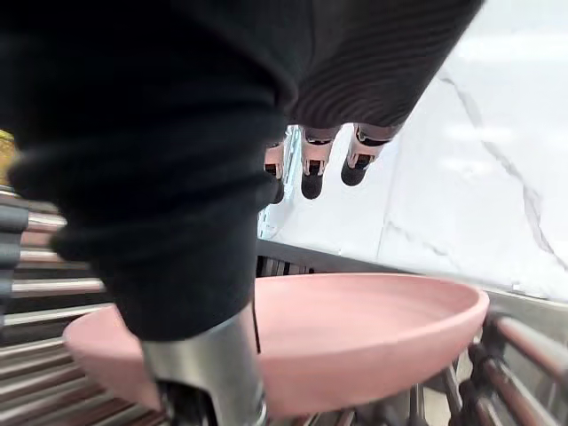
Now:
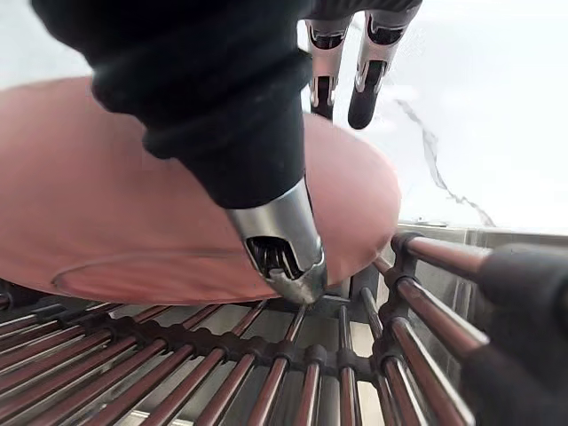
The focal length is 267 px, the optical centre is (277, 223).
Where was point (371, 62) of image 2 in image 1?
moved
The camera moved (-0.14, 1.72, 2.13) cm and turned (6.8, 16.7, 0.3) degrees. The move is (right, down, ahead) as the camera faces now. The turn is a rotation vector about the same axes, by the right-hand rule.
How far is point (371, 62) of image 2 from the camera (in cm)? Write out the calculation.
Same point in image 1: it moved, so can't triangulate
Depth by eye ≈ 14.7 cm
